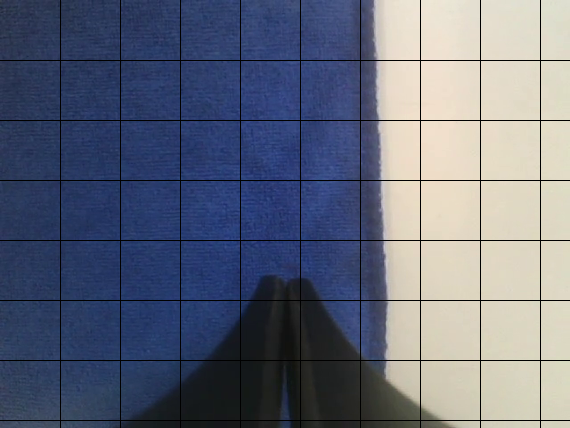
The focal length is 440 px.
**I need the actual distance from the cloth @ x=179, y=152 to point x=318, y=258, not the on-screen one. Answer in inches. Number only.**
2.2

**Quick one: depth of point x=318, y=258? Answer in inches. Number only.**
5.4

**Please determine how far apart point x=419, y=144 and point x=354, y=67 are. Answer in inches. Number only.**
1.3

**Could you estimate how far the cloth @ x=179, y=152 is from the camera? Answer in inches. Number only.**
5.6

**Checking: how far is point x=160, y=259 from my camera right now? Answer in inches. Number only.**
5.7

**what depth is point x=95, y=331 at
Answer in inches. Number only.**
5.7

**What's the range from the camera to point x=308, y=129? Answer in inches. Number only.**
5.6

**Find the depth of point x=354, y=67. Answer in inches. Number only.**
5.6

